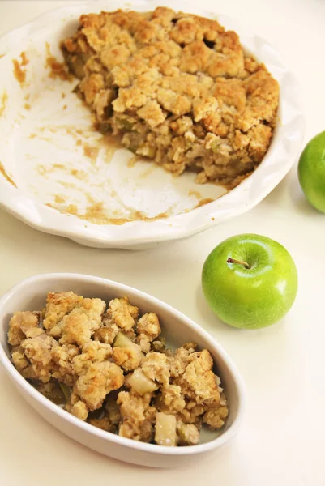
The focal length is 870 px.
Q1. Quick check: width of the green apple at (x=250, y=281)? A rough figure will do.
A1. I'd estimate 8 cm.

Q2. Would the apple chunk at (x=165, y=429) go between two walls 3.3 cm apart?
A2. yes

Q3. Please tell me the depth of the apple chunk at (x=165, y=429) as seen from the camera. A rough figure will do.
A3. Close to 60 cm.

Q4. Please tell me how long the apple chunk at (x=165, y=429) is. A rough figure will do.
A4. 2 cm, roughly.

